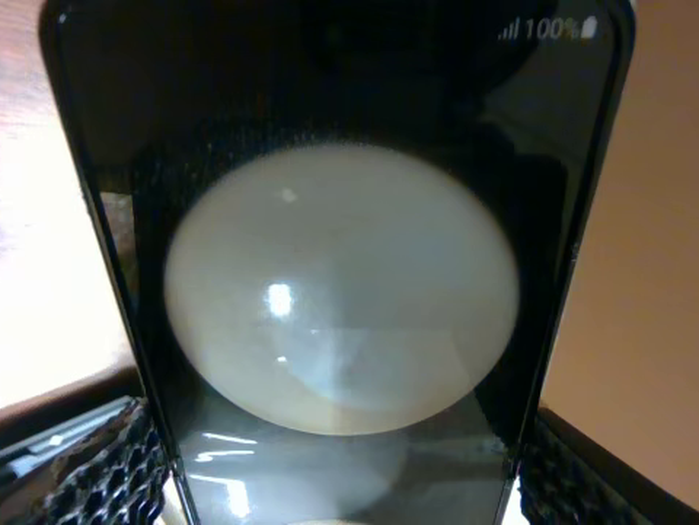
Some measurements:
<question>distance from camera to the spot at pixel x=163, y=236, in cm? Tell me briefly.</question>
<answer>The spot at pixel x=163, y=236 sits 7.3 cm from the camera.</answer>
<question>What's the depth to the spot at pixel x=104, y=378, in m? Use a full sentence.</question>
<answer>Looking through the camera, the spot at pixel x=104, y=378 is about 0.406 m away.</answer>
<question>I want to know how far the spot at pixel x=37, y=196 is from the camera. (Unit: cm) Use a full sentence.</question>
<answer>From the lens, the spot at pixel x=37, y=196 is about 24.7 cm away.</answer>
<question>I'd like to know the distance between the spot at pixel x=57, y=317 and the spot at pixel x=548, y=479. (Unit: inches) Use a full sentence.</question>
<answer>The direct distance between the spot at pixel x=57, y=317 and the spot at pixel x=548, y=479 works out to 12.9 in.</answer>
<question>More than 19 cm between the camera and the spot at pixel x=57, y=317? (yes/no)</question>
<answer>Yes</answer>
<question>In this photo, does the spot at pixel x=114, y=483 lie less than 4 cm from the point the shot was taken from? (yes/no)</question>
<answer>No</answer>
